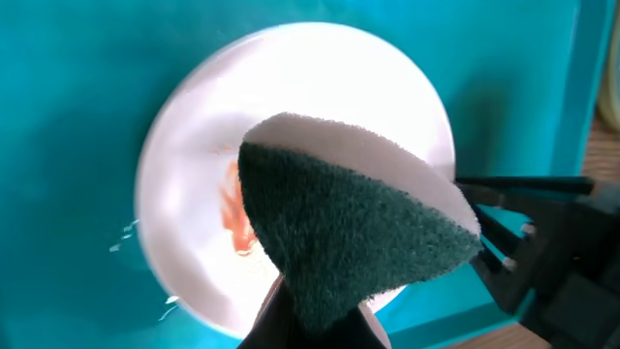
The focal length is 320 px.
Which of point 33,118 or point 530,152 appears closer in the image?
point 33,118

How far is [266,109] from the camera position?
0.585 ft

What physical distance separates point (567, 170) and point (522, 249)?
0.159 m

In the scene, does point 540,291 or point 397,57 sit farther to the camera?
point 397,57

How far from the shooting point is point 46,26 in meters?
0.140

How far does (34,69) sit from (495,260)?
250 mm

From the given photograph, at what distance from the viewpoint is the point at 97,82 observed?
5.96 inches

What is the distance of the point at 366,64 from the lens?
0.182 meters

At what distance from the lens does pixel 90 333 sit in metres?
0.181

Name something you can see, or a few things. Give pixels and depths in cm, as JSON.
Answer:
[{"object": "green-and-white sponge", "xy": [358, 233], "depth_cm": 6.0}]

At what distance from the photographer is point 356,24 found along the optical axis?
0.604 feet

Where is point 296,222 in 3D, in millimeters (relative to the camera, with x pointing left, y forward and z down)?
(3, 62, 9)

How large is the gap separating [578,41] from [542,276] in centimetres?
19.9

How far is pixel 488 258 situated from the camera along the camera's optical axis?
6.87 inches

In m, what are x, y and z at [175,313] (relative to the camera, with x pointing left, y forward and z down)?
(0.084, 0.194, 0.086)

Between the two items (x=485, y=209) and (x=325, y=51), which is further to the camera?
(x=485, y=209)

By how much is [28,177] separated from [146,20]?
0.096 m

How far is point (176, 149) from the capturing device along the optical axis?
0.167 meters
